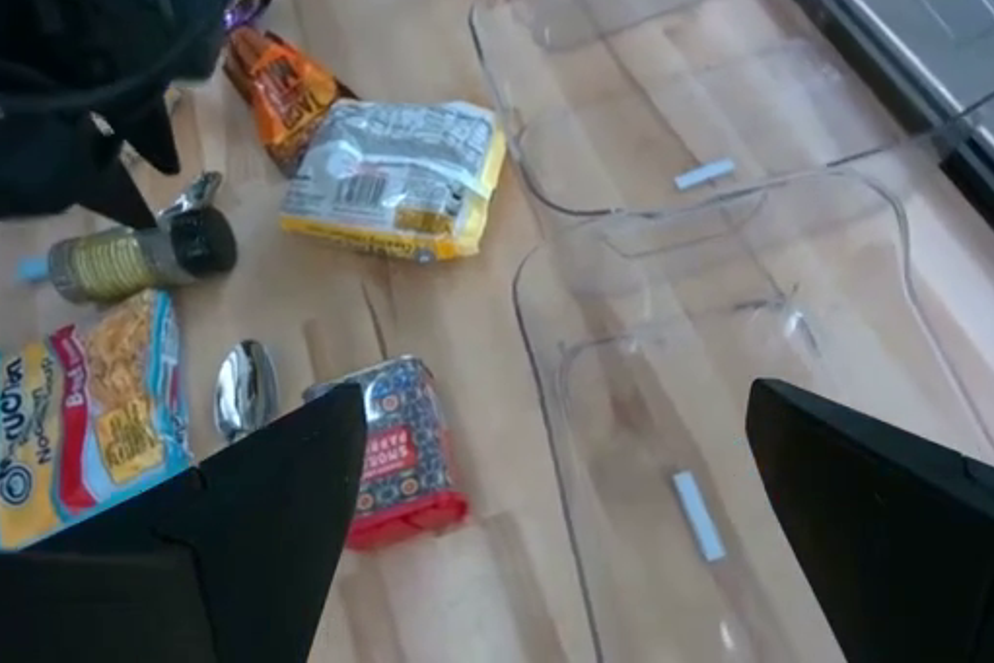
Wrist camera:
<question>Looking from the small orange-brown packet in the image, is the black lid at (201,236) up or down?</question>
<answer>down</answer>
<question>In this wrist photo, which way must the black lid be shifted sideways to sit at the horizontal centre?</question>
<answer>right</answer>
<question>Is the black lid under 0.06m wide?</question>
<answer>yes</answer>
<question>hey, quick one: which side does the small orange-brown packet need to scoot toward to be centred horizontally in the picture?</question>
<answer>right</answer>
